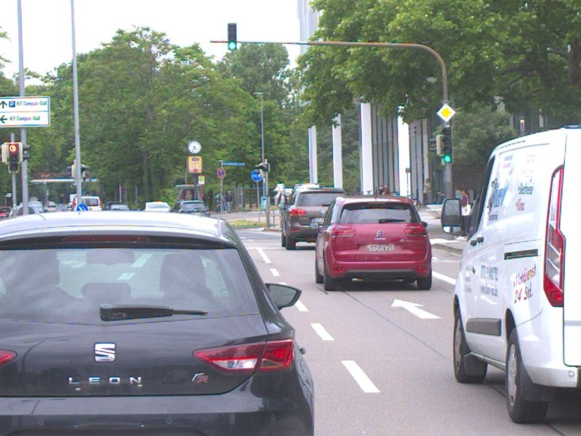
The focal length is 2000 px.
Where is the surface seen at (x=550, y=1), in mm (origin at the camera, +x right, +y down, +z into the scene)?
(8121, -6734, 62885)

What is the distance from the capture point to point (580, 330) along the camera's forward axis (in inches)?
478

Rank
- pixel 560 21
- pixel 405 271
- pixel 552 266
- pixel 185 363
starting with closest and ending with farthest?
pixel 185 363, pixel 552 266, pixel 405 271, pixel 560 21

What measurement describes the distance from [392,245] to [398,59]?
3234cm

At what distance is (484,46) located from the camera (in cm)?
6154

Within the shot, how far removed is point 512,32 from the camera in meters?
61.4

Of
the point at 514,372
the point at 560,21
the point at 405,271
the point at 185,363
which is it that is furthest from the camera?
the point at 560,21

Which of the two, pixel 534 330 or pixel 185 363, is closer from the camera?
pixel 185 363

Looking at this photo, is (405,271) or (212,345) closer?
(212,345)

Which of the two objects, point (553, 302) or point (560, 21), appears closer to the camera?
point (553, 302)

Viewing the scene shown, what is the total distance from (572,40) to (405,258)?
36667 millimetres

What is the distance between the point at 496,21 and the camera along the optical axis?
61.5m

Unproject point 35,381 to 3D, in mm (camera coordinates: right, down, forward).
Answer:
(-940, 597, 7338)

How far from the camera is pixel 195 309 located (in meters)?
7.52

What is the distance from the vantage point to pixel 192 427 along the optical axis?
7393 mm

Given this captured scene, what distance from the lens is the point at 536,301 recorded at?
1300cm

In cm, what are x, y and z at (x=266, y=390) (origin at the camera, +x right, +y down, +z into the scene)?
(-9, 64, 743)

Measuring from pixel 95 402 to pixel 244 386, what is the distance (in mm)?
583

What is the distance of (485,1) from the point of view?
61727 millimetres

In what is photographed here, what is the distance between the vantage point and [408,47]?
203ft

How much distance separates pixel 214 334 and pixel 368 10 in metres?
58.5

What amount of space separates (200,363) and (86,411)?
455 mm

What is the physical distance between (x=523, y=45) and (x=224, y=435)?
5565 cm
